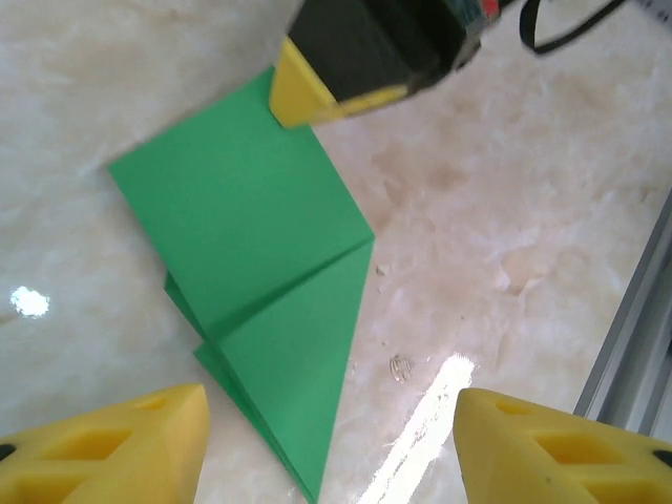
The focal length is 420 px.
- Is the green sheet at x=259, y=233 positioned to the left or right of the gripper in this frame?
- Left
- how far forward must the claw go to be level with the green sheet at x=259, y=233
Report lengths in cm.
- 10.9 cm
